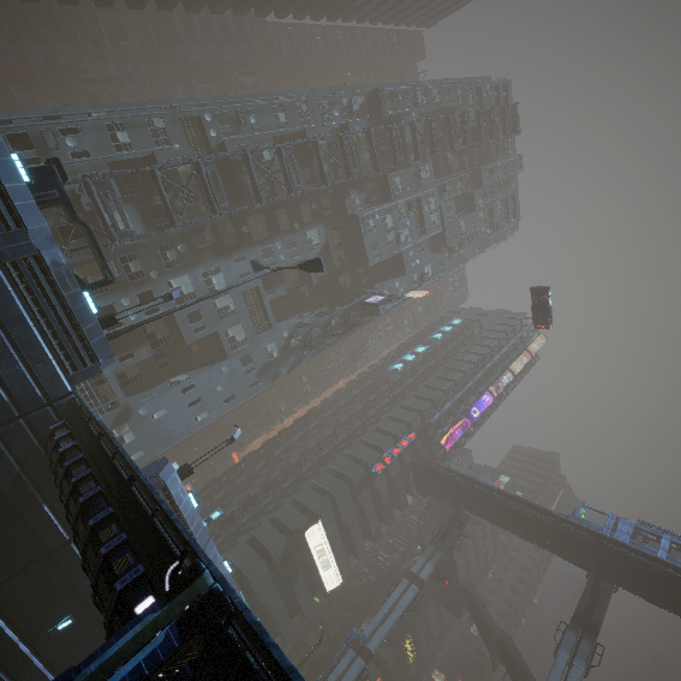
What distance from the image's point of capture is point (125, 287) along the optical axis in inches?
1182

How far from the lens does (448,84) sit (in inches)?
2106

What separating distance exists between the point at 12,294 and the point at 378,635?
4395cm

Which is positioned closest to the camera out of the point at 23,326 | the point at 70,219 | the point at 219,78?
the point at 23,326

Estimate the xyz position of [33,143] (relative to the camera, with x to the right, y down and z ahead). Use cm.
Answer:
(-2019, -1297, 2530)

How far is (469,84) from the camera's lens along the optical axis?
5675 cm

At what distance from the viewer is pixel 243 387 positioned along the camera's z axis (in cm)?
3808

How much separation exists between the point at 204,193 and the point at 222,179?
3.77 meters

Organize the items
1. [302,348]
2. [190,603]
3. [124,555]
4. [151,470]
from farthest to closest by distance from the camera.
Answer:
[302,348], [151,470], [124,555], [190,603]

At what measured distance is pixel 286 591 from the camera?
144ft

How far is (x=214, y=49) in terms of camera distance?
60.1 meters

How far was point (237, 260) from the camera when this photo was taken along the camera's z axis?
118 feet

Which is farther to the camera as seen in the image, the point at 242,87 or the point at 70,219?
the point at 242,87

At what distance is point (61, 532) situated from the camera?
1695 cm

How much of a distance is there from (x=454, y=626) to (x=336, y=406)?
153ft

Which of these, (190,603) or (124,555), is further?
(124,555)

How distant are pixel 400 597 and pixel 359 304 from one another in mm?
33007

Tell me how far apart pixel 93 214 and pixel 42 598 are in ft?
74.1

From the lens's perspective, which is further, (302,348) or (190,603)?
(302,348)

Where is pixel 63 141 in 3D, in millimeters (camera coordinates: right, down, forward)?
(-18917, -13632, 26244)

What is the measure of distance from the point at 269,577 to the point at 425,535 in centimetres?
2439

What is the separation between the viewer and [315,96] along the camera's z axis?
39.1 metres

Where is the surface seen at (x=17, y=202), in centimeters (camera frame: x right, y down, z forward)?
(-1243, -533, 1486)
